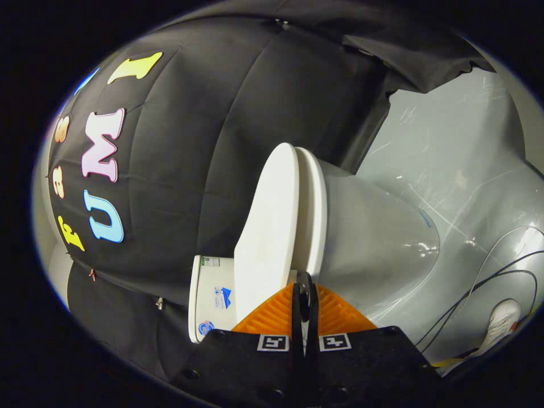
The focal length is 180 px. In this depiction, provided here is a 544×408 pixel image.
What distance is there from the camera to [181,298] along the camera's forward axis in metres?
1.055

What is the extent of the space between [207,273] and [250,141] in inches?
23.81

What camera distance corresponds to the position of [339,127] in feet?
2.629

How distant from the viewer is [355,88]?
0.695 metres

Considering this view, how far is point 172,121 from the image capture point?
0.571 meters

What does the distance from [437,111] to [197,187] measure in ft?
3.601

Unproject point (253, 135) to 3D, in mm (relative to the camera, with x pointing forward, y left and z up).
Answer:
(715, 87, 325)

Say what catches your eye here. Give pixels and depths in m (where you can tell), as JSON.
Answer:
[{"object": "white toilet tank", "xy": [211, 297], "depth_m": 0.462}, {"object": "toilet bowl", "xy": [379, 243]}, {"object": "black booth wall", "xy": [209, 141], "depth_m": 0.674}, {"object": "toilet lid", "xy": [269, 226]}, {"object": "seat", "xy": [313, 209]}, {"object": "grey floor", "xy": [447, 147], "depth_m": 0.372}]

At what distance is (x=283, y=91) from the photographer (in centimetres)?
63.7

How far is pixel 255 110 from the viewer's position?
65.6 centimetres

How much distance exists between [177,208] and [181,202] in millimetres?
42

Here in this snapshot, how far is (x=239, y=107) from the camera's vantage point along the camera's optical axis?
0.632 meters

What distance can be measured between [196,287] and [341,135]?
0.988 metres

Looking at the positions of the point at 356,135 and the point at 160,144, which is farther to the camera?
the point at 356,135

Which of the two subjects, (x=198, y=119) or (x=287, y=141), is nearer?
(x=198, y=119)

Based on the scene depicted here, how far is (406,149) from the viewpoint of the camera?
0.580m

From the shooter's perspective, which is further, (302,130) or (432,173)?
(302,130)

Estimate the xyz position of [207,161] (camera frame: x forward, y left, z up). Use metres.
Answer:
(0.714, 0.275, 0.202)
